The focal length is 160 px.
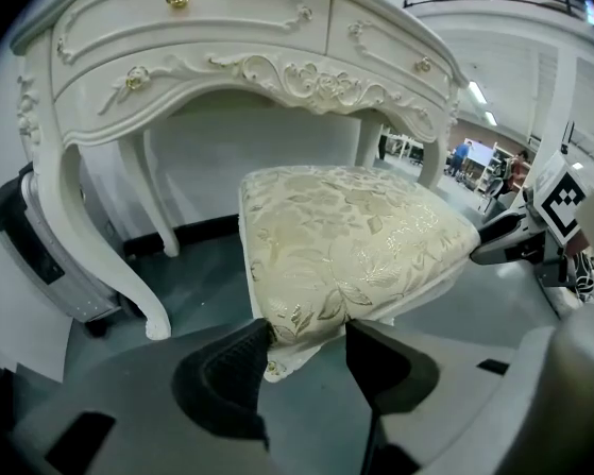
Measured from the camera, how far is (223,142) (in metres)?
0.520

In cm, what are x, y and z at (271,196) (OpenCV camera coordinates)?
(-2.3, -3.7, 14.1)

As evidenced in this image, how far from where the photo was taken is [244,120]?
49.7 centimetres

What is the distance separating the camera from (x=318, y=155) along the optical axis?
27.37 inches

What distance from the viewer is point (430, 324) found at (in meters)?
0.407

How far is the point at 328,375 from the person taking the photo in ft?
1.098

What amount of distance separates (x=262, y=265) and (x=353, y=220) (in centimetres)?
7.6

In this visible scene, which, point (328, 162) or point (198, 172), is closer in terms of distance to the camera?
point (198, 172)

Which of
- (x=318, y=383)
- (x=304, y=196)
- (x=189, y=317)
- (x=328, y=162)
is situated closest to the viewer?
(x=304, y=196)

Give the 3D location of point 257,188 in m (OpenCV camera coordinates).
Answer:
(-0.039, -0.048, 0.152)

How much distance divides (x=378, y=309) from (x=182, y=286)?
0.659 m

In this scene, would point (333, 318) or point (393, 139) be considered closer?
point (333, 318)

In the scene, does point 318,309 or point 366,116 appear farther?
point 366,116

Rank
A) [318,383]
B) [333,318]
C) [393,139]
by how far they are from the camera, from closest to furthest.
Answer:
[333,318] → [318,383] → [393,139]

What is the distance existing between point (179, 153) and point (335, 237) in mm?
656

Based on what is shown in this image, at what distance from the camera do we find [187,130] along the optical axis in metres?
0.439

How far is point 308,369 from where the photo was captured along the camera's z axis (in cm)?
35.0

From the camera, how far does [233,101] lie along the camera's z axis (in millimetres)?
404

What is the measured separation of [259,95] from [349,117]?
416 millimetres

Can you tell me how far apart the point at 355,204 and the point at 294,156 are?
0.622 m

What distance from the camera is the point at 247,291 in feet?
1.751

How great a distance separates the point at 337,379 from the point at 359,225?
43.7 cm

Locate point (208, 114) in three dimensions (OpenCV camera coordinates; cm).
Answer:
(-30.4, -42.0, 43.6)
